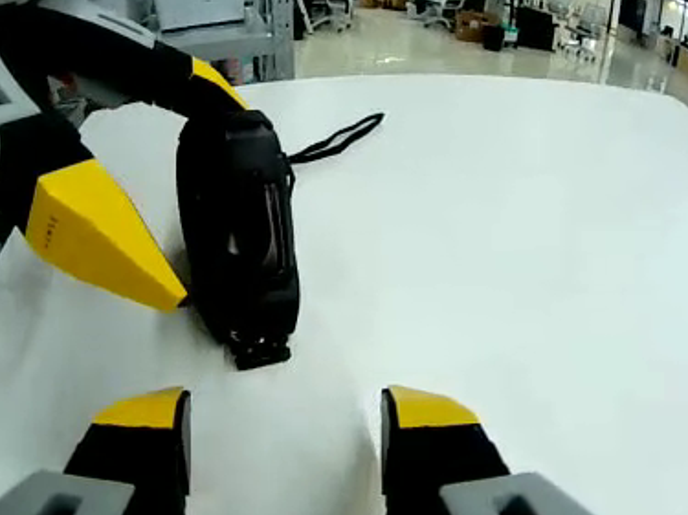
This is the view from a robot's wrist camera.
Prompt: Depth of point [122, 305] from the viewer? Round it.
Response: 7 inches, roughly.

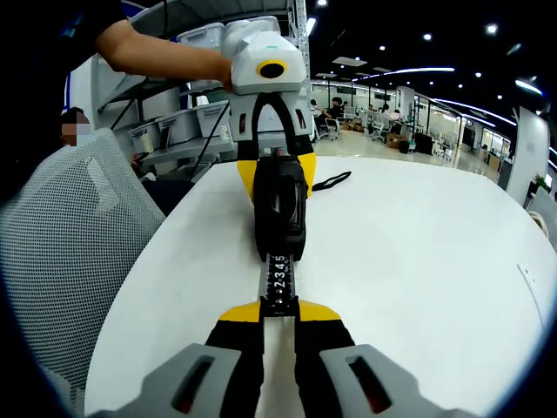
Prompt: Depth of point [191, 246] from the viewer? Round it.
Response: 8 inches, roughly.

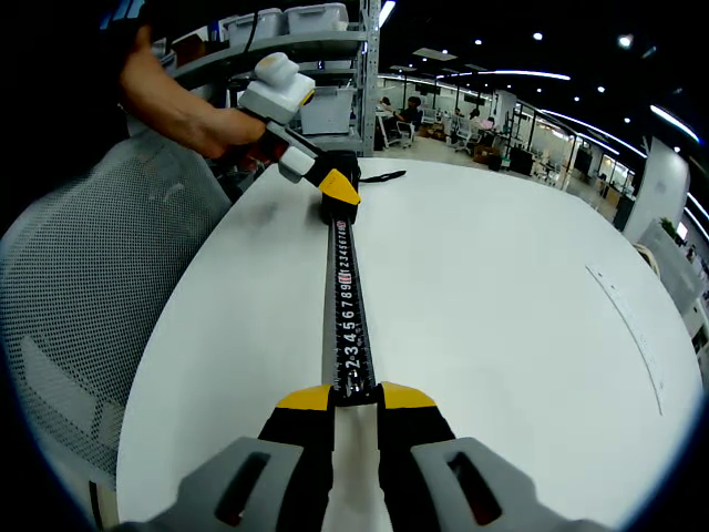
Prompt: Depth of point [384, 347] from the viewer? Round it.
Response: 6 inches, roughly.

